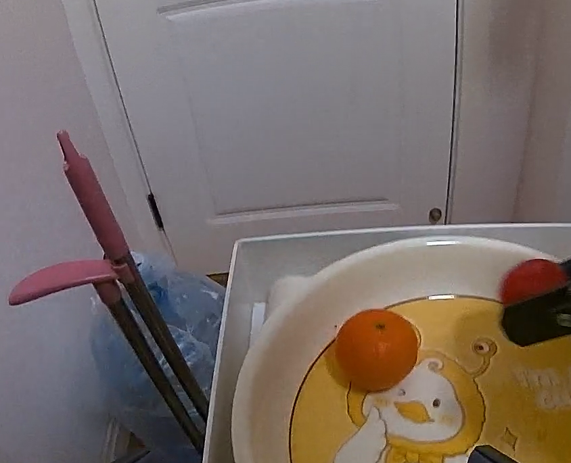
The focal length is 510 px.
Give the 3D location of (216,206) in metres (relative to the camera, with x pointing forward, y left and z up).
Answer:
(1.289, 0.175, 0.067)

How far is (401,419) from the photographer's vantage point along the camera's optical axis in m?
0.202

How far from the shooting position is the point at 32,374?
2.460 ft

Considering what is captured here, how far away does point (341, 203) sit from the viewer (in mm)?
1277

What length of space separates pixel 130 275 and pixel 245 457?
0.272m

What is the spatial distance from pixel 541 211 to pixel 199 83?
829 millimetres

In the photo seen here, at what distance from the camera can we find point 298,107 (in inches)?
44.04

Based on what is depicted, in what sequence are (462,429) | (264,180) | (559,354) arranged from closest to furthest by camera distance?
1. (462,429)
2. (559,354)
3. (264,180)

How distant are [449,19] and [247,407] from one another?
1016 mm

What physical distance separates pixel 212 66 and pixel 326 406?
97.5cm

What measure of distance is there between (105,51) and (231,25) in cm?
27.7

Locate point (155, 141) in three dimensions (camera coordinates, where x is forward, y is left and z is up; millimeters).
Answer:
(1170, 306, 222)

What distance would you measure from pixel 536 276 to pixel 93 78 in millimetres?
1082

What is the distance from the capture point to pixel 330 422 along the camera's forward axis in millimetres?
204

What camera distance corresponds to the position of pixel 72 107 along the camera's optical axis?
3.245ft

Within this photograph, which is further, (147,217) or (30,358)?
(147,217)

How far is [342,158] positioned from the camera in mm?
1198

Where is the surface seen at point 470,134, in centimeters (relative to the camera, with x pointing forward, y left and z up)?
(113.9, -43.2, 24.5)

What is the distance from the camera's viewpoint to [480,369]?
0.218 metres

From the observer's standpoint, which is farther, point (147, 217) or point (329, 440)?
point (147, 217)

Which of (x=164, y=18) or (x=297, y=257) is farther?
(x=164, y=18)

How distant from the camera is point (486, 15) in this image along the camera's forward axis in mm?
958

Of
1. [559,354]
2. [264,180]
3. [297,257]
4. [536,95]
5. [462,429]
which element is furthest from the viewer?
[264,180]
